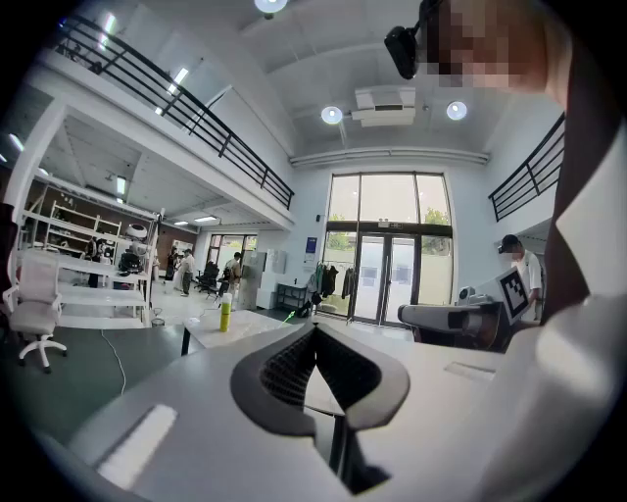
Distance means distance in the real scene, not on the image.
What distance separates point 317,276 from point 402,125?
524.4 cm

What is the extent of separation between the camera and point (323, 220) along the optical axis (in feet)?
13.500

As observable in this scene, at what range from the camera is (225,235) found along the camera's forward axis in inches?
224.78

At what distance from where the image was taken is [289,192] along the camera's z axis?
4511mm

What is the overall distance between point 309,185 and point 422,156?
138.38 inches

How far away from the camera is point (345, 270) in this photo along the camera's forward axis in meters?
3.760

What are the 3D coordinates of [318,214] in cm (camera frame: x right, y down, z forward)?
(16.5, -103.2, 419.7)

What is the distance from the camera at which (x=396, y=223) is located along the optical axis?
11.722 ft

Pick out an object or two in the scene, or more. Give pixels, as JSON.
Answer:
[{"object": "stick", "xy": [290, 316]}]

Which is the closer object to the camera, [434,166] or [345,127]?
[434,166]

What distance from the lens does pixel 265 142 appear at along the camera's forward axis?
336.4 centimetres

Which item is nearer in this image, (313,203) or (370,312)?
(370,312)

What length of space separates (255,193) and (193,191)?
1665mm

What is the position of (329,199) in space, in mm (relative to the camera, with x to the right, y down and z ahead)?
(504, -1540, 4358)

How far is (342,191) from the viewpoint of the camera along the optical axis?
4394 mm

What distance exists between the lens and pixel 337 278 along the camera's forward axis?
3885 mm

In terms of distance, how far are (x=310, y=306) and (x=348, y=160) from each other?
434.8cm
